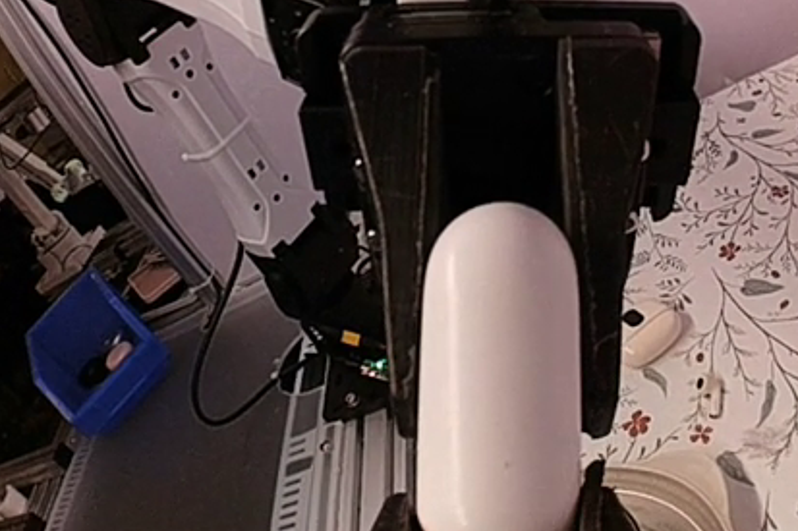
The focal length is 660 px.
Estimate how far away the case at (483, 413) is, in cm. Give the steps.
True span ≈ 2.3 cm
Edge pixels: (418, 413), (580, 413)
Apparent span = 580 - 418 = 162 px
Distance from the camera = focal length * true span / apparent span = 660 * 2.3 / 162 = 9.4 cm
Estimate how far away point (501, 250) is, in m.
0.10
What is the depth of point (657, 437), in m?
0.39
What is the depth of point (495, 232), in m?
0.10
